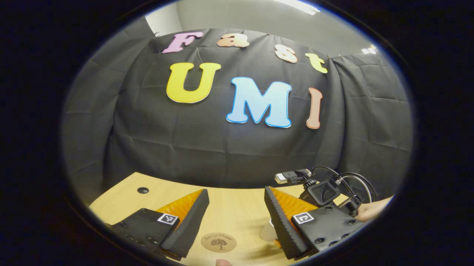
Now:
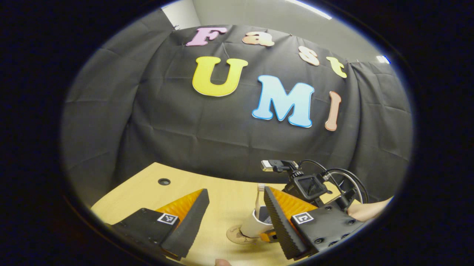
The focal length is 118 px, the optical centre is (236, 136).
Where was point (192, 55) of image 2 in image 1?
[166, 62]
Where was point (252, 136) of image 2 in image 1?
[228, 141]
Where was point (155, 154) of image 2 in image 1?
[136, 164]
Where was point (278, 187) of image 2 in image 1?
[261, 191]
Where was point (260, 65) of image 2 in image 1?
[233, 67]
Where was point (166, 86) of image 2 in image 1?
[143, 95]
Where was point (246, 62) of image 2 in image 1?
[219, 66]
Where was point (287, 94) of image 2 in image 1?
[262, 94]
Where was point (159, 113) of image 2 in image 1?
[137, 123]
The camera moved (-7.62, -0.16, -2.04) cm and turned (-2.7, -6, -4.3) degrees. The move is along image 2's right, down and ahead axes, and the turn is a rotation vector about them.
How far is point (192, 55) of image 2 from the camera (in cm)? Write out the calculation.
Same point in image 1: (166, 62)
Lens distortion: too large to triangulate
Depth by eye ~ 65.9 cm
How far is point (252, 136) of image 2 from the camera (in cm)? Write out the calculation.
Same point in image 1: (228, 141)
Lens distortion: small
With the camera's turn undone = (228, 141) rotated by (2.7, 6, 4.3) degrees = (240, 135)
Parallax in x = 240 - 252 = -12 px
Pixels from centre = 240 - 236 = 4 px
Depth = (focal length * move right - pixels from centre * move ahead) / parallax = (118 * (-7.62) - 4 * (-2.04)) / (-12) = (-899.16 - (-8.16)) / (-12) = -891 / (-12) = 74.2 cm
